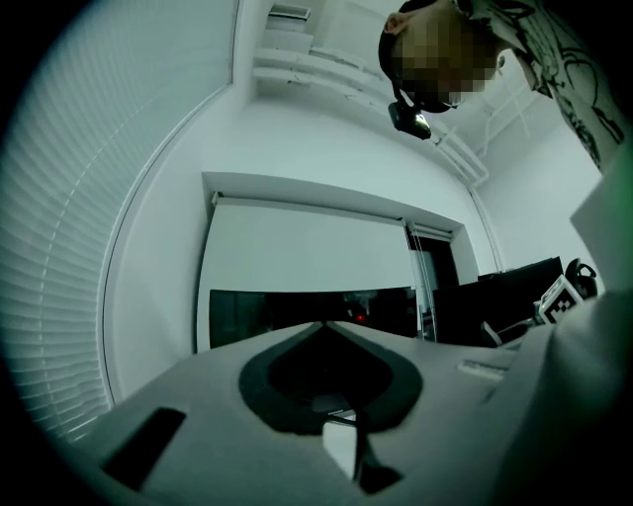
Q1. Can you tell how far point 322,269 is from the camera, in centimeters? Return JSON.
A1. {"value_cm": 74.5}

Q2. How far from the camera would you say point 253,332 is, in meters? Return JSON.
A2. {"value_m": 0.302}

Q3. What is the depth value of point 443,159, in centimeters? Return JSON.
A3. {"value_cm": 159.2}

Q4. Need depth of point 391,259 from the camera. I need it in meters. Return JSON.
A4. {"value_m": 0.899}

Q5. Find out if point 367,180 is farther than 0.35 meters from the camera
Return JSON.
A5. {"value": true}

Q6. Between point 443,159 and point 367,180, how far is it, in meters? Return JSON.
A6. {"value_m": 1.886}

